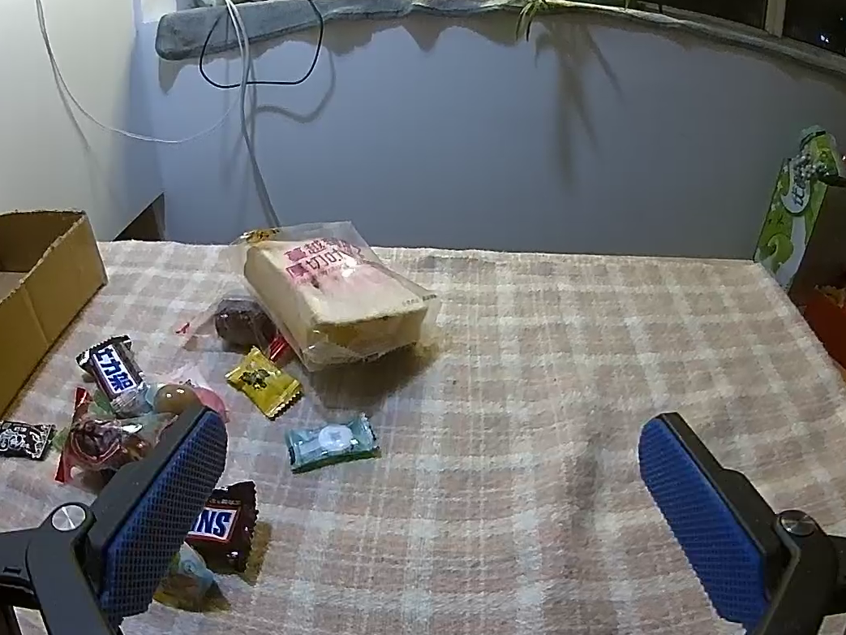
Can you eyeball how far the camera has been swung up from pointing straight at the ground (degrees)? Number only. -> 52
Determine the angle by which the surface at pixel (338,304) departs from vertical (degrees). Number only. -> 77
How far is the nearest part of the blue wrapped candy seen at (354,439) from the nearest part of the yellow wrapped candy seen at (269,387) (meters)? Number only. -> 0.022
